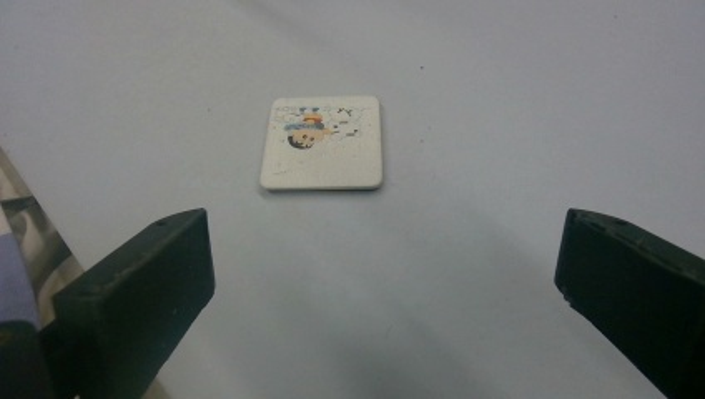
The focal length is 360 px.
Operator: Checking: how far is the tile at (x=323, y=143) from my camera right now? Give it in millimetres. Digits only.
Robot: 180
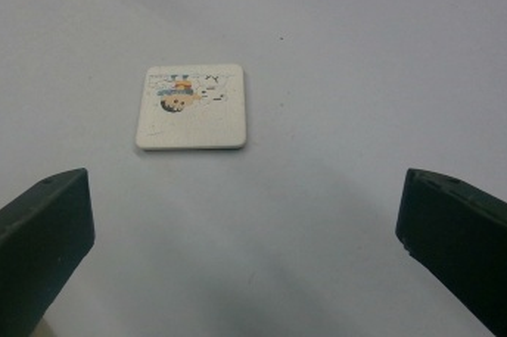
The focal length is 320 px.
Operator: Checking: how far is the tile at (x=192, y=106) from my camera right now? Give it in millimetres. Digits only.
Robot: 176
